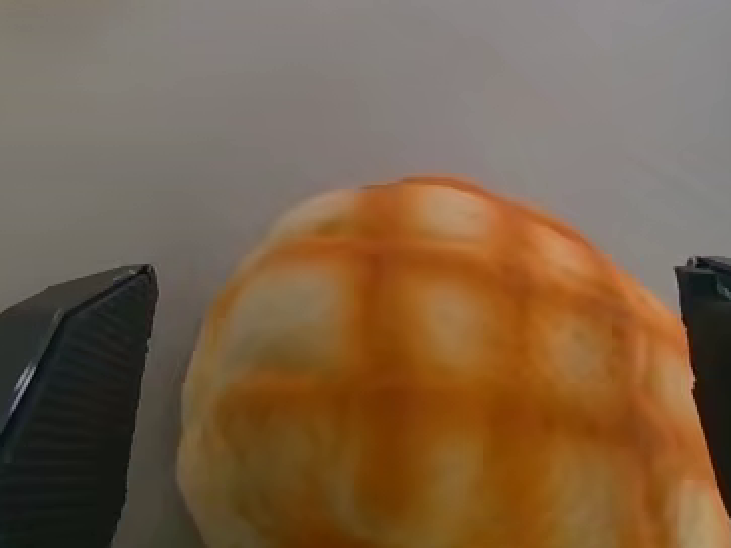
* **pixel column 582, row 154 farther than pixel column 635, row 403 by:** 9.8 centimeters.
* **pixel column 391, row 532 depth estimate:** 10.0 centimeters.
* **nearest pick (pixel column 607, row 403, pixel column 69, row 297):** Pixel column 69, row 297.
